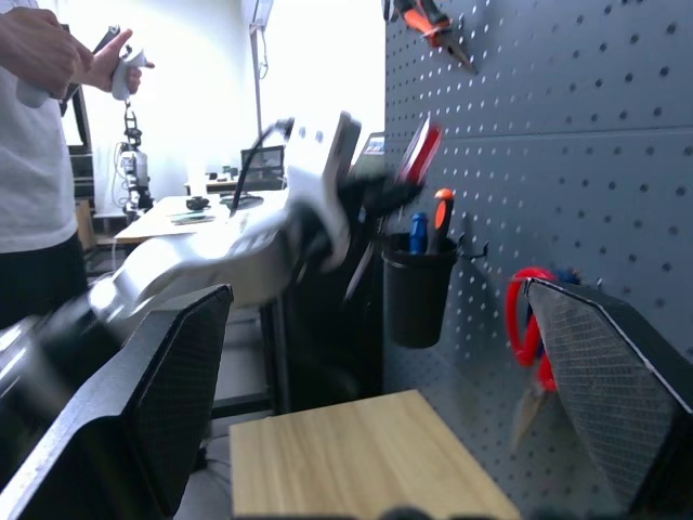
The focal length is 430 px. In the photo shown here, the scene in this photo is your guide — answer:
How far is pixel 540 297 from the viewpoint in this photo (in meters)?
0.102

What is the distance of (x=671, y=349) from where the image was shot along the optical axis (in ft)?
0.224

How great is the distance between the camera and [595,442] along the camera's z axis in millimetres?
78

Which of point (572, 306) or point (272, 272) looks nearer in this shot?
point (572, 306)

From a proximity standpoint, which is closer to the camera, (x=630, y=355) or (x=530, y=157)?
(x=630, y=355)

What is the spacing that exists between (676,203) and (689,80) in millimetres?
70

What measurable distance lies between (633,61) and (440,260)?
240mm

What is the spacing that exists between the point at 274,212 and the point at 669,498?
25.4cm

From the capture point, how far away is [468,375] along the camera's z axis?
0.523m

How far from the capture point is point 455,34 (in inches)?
18.02

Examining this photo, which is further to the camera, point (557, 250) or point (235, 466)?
point (235, 466)

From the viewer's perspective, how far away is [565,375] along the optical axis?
8.8 centimetres

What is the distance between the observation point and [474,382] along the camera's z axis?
0.507m

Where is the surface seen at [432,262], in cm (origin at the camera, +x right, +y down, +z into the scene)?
(9.6, 0.2, 45.5)

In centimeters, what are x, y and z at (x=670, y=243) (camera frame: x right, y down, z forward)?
(20.4, -1.1, 26.0)

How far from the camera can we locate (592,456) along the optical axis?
0.079 metres

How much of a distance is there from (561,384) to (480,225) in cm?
38.3

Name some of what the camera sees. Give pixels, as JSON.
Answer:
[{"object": "person", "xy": [38, 129]}, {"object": "black cup", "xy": [417, 287]}]
